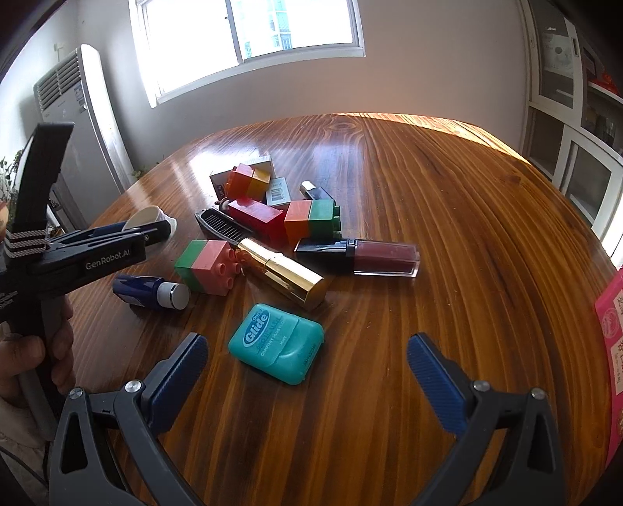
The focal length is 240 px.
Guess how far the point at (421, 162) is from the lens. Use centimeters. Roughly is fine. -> 31 centimeters
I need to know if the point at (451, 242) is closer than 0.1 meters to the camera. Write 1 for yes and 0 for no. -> 0
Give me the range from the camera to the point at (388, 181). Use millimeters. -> 273 millimeters
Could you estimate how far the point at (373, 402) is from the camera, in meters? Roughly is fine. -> 0.11 meters
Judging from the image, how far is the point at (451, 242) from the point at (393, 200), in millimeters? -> 83 millimeters
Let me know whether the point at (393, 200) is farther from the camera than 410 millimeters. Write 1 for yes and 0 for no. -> 0
